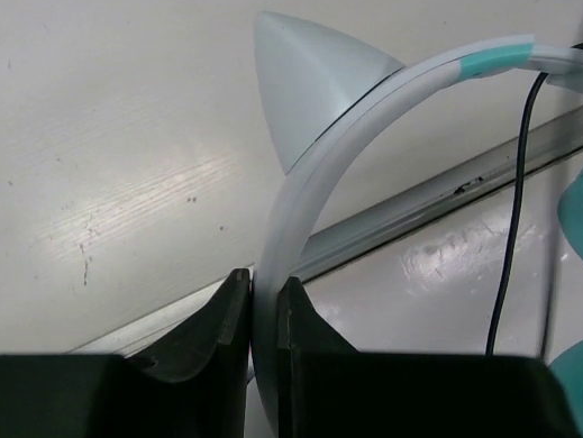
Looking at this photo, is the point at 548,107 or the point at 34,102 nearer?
the point at 34,102

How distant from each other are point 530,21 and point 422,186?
0.203m

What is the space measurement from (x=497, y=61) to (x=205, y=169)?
1.098ft

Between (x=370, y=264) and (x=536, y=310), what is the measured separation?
190mm

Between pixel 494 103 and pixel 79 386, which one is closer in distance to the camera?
pixel 79 386

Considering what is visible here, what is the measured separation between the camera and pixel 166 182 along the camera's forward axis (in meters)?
0.432

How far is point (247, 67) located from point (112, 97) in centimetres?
13.3

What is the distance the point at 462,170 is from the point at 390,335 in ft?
0.614

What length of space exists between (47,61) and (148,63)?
0.094 metres

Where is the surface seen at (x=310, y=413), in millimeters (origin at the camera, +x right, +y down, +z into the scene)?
(1, 14, 32)

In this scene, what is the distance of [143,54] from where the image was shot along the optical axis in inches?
16.71

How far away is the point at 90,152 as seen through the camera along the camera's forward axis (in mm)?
424

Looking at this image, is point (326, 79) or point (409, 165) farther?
point (409, 165)

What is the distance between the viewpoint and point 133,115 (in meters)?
0.426

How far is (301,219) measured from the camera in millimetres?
136

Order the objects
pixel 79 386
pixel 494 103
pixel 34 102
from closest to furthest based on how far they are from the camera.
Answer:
pixel 79 386 < pixel 34 102 < pixel 494 103

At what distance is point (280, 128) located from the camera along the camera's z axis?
0.141 m

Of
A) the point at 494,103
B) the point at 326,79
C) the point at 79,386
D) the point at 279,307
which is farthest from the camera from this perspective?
the point at 494,103

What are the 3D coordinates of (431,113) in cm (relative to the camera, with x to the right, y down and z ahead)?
(14.3, -10.7, 45.5)

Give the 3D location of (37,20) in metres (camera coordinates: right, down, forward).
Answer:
(-0.239, -0.187, 0.413)

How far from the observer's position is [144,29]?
423mm

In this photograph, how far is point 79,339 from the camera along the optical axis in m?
0.431

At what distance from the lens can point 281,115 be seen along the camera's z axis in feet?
0.458
